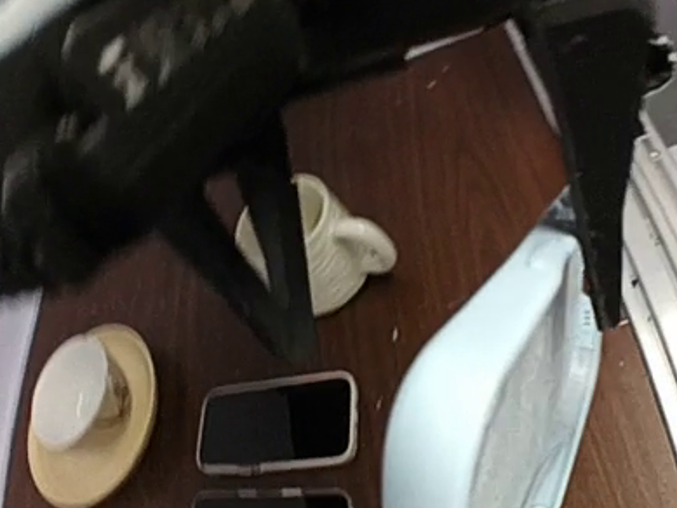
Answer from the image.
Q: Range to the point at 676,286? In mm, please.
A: 390 mm
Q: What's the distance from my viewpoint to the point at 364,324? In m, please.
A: 0.500 m
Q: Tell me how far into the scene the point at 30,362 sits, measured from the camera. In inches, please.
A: 28.0 in
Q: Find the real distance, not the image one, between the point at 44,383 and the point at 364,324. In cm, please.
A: 34.1 cm
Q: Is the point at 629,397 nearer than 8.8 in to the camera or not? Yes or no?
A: no
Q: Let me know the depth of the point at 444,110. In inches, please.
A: 23.9 in
